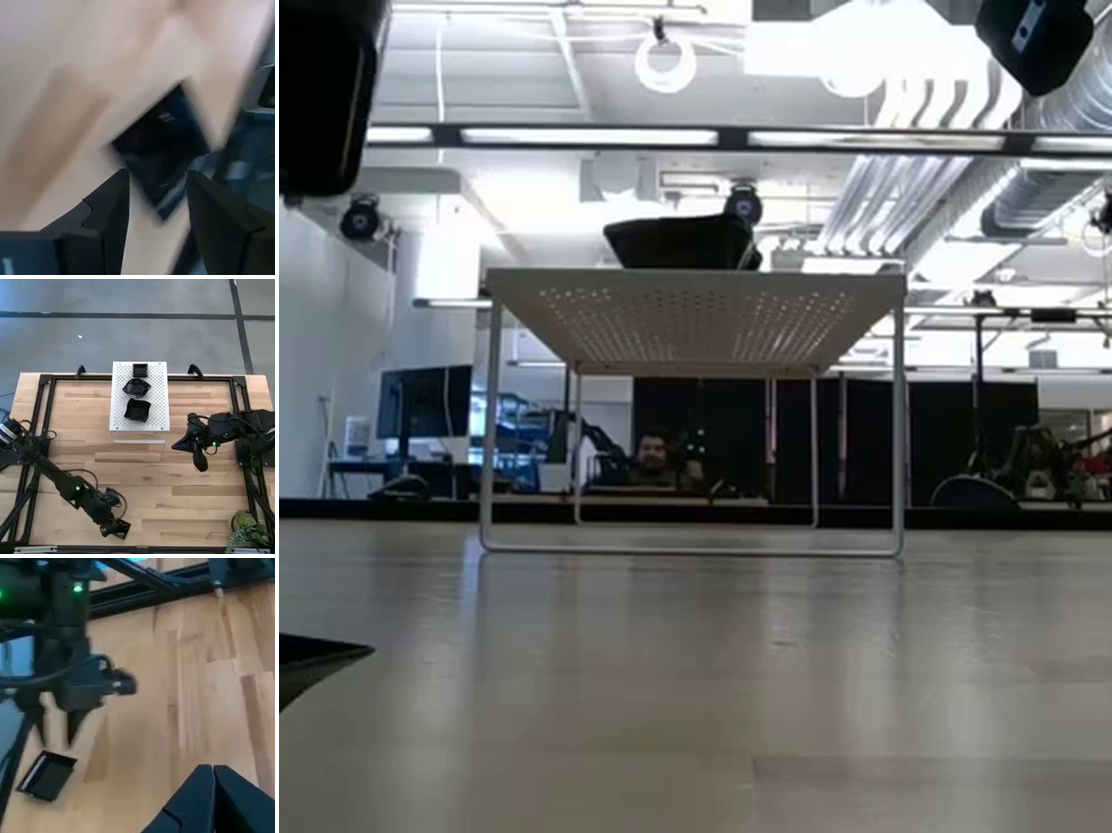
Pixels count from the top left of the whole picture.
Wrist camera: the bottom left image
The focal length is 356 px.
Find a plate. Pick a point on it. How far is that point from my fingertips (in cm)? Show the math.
Where the fingertips would meet: pixel (218, 777), depth: about 10.9 cm
Plate: pixel (48, 777), depth: about 45.9 cm
Forward = object depth - fingertip depth = 45.9 - 10.9 = 35.0 cm
Right of the fingertips: about -18.6 cm
Down from the fingertips: about 6.0 cm
Total distance = sqrt(forward^2 + right^2 + down^2) = sqrt(35.0^2 + (-18.6)^2 + 6.0^2) = 40.1 cm
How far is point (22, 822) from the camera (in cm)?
43.2
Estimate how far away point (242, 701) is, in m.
0.463
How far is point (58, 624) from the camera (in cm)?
35.3
